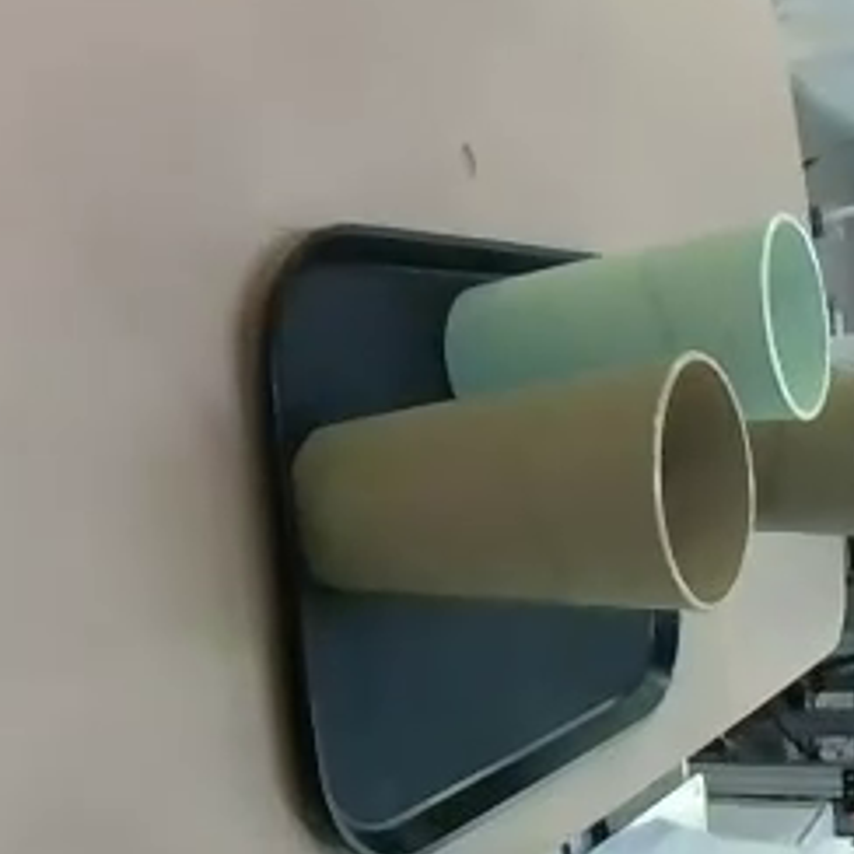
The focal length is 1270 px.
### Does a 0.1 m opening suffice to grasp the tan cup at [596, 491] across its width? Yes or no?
Yes

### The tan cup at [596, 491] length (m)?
0.166 m

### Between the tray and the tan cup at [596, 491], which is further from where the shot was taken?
The tray

